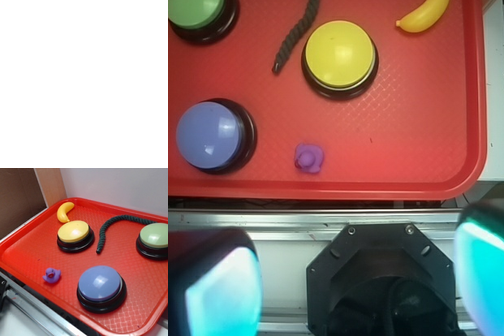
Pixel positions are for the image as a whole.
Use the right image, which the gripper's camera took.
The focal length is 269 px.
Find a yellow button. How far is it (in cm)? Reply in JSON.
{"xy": [340, 54], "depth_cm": 28.2}
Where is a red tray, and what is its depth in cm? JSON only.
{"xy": [473, 73], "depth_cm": 32.1}
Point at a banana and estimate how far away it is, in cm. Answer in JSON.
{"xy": [428, 6], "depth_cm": 31.3}
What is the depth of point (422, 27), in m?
0.318
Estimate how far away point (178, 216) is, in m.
0.301
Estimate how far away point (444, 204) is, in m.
0.318
